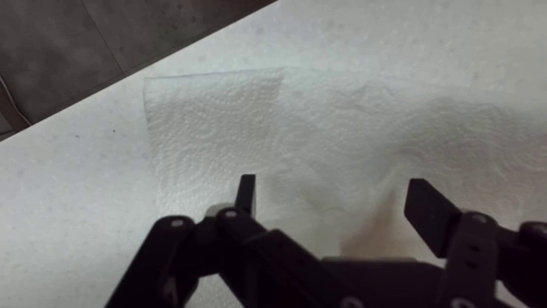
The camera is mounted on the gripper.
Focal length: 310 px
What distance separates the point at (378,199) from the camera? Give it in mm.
It's 193mm away.
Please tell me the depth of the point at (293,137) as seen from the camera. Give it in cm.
The depth is 18.3cm.
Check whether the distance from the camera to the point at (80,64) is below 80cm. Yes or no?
no
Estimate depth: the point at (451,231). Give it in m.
0.125m.
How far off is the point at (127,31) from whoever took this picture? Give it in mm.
1003mm or so.
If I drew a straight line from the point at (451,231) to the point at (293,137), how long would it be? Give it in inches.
Straight line: 3.6in.
